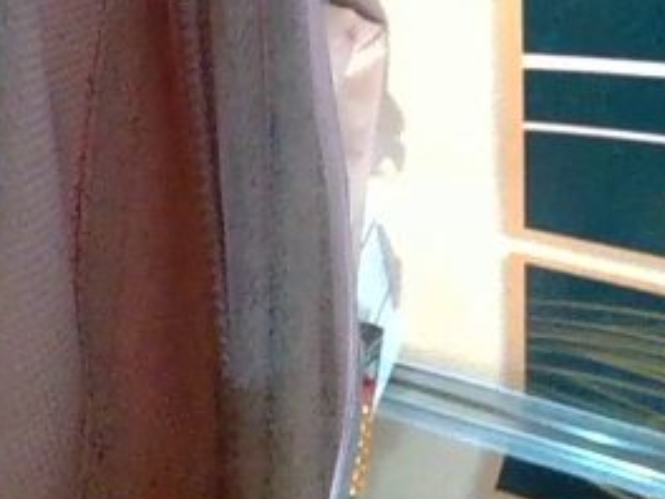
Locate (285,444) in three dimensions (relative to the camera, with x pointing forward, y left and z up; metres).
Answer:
(0.082, 0.004, -0.016)

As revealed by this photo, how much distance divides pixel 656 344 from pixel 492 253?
0.140 m

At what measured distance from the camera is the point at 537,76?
1.869 ft

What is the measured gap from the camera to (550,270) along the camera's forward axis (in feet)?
2.394

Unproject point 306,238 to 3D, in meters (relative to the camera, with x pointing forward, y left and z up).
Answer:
(0.084, 0.002, 0.001)

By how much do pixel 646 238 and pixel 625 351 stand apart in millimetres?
152

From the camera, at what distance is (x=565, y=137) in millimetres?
605

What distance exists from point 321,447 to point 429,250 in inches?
26.99

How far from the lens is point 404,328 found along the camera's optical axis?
88.3cm

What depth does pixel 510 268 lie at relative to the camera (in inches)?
29.35

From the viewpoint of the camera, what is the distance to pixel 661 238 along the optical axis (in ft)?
2.134

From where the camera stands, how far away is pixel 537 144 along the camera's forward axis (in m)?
0.620

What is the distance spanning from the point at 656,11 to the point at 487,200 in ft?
0.679

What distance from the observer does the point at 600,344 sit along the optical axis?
787 mm

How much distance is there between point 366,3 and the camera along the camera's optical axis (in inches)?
22.36

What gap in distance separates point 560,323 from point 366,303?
0.148 meters

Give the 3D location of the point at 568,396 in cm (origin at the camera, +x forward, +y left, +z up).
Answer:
(88.0, -20.0, -12.5)
